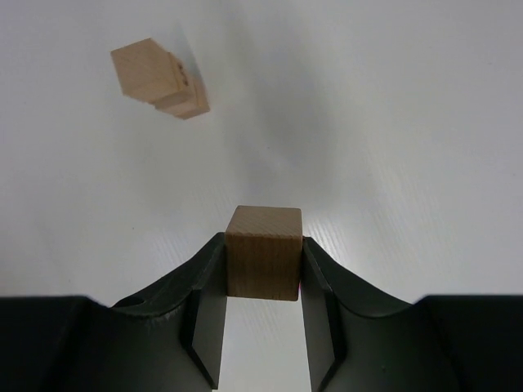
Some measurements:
I'm about to grab the single wood block at (x=262, y=265). How wide is it?
A. 15 millimetres
B. 58 millimetres
C. 29 millimetres
C
Depth reading at the single wood block at (x=262, y=265)?
A. 127 millimetres
B. 73 millimetres
A
